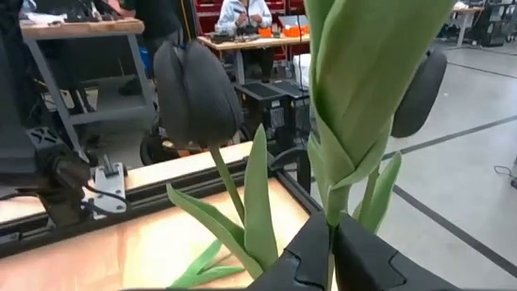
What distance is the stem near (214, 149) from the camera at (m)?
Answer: Approx. 0.140 m.
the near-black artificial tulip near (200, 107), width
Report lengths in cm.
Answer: Approx. 3.1 cm.
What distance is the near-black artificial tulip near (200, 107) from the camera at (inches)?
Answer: Approx. 4.8 in.
